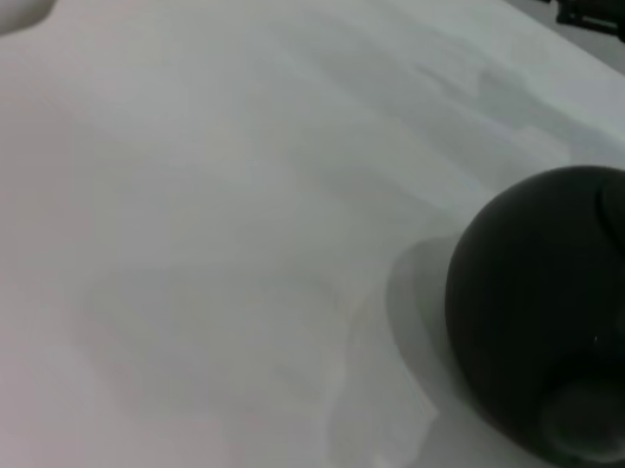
How much distance separates the camera from the spot at (163, 61)? (Unit: m)
Answer: I'd estimate 0.380m.
Say which is nearer to the lens: the spot at (80, 414) or the spot at (300, 263).
Answer: The spot at (80, 414) is in front.
What's the camera's distance to the spot at (160, 446)? (Unit: m)
Answer: It's 0.224m away.
How much farther away does the spot at (509, 106) sit than the spot at (438, 159)? (Unit: m)
Answer: It's 0.078m deeper.
Checking: how far is the spot at (470, 133) from my camera right now? (Unit: m)
Answer: Roughly 0.437m from the viewpoint.
